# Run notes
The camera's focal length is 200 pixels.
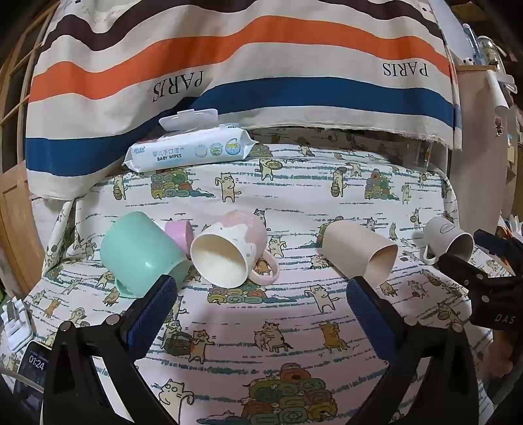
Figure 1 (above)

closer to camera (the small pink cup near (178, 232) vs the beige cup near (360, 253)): The beige cup
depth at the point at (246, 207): 33.8 centimetres
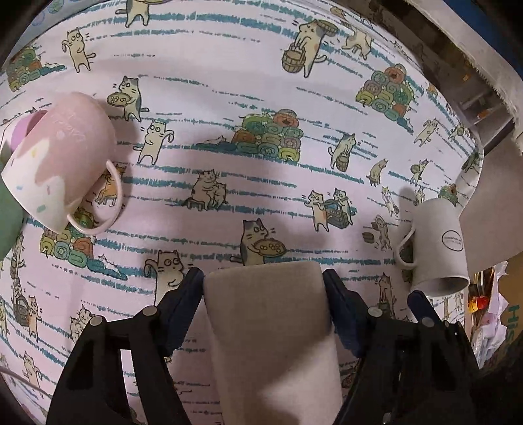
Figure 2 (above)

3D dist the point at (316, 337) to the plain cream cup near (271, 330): 2.3 centimetres
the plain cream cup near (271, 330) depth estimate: 8.5 centimetres
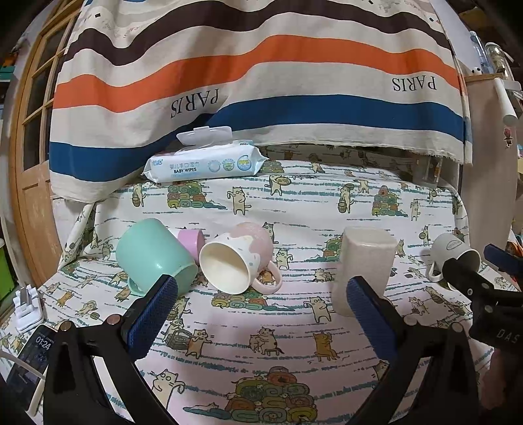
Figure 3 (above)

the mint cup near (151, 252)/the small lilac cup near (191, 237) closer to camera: The mint cup
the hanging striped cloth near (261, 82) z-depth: 32.0 centimetres
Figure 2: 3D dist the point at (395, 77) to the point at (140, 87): 23.5 centimetres
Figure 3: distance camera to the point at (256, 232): 29.0 centimetres
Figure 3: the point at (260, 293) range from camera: 27.2 centimetres
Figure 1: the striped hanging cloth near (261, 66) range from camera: 29.0 centimetres
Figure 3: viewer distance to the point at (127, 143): 26.6 centimetres
